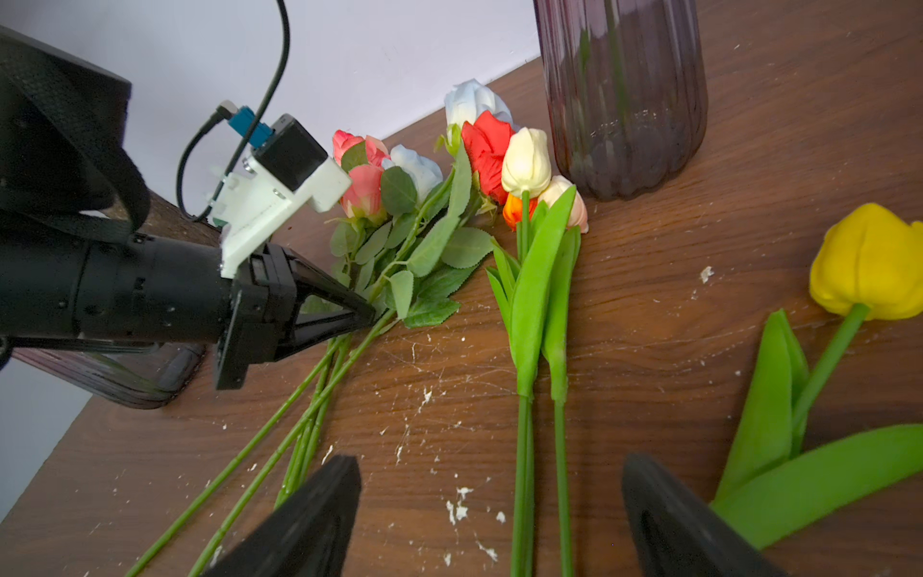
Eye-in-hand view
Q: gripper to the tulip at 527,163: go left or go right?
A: Right
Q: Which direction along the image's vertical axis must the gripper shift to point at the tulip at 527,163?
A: Up
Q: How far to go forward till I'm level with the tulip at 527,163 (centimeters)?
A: 17.0 centimetres
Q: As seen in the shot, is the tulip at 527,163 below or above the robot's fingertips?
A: Above
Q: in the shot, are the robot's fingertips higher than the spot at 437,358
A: No
